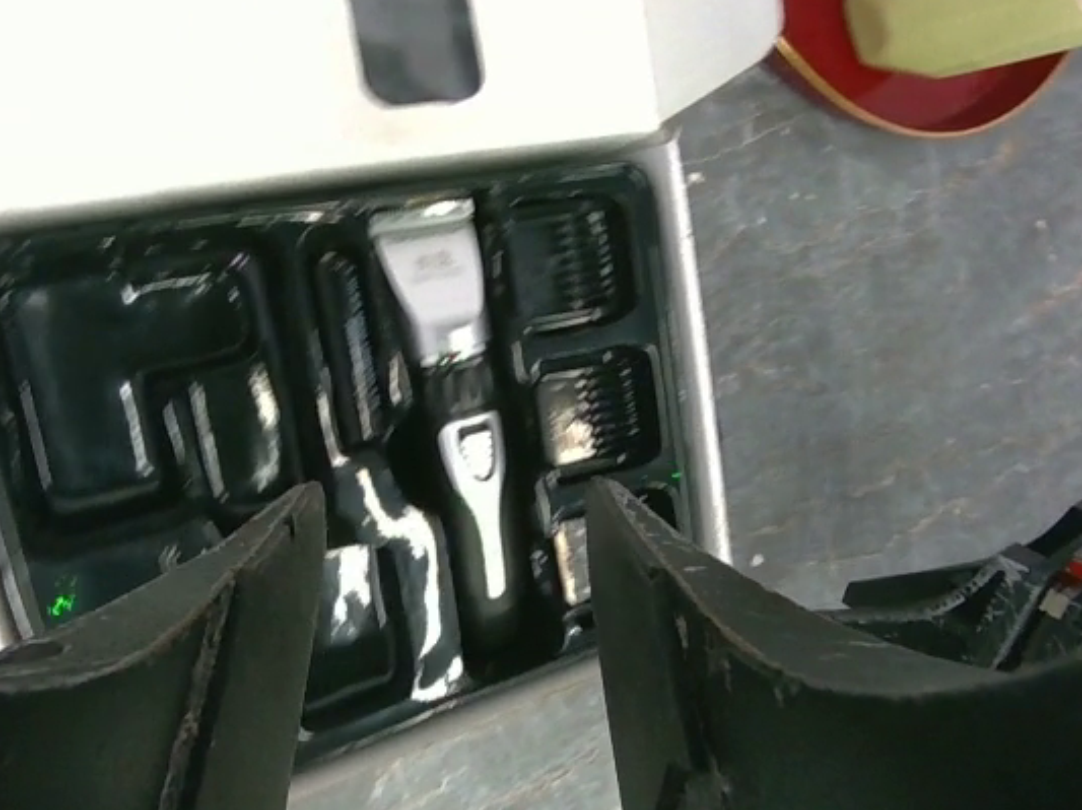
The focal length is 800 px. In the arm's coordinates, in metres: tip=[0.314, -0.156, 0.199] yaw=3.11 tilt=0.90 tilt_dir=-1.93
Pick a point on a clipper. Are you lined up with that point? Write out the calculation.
Clipper: pixel (465, 421)
Where the gripper would land, going straight down: (309, 438)
Error right in the picture ≈ 0.059 m
Error up in the picture ≈ 0.005 m
Picture right, in the arm's axes = (cos(yaw), sin(yaw)) = (cos(3.11), sin(3.11)) = (-1.000, 0.032)
Picture up, in the arm's axes = (-sin(yaw), cos(yaw)) = (-0.032, -1.000)
Move = error right × picture right + error up × picture up = 0.059 × (-1.000, 0.032) + 0.005 × (-0.032, -1.000) = (-0.059, -0.003) m
Goal = tip + move = (0.314, -0.156) + (-0.059, -0.003) = (0.255, -0.159) m
Length of the move = √((-0.059)² + (-0.003)²) = 0.059 m
Lined up (within 0.02 m)? 0.059 ≥ 0.02, so no
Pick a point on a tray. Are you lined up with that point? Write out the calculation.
Tray: pixel (108, 380)
Where the gripper would land, going straight down: (309, 438)
Error right in the picture ≈ -0.065 m
Error up in the picture ≈ 0.021 m
Picture right, in the arm's axes = (cos(yaw), sin(yaw)) = (cos(3.11), sin(3.11)) = (-1.000, 0.032)
Picture up, in the arm's axes = (-sin(yaw), cos(yaw)) = (-0.032, -1.000)
Move = error right × picture right + error up × picture up = -0.065 × (-1.000, 0.032) + 0.021 × (-0.032, -1.000) = (0.064, -0.023) m
Goal = tip + move = (0.314, -0.156) + (0.064, -0.023) = (0.378, -0.179) m
Length of the move = √(0.064² + (-0.023)²) = 0.068 m
Lined up (within 0.02 m)? 0.068 ≥ 0.02, so no
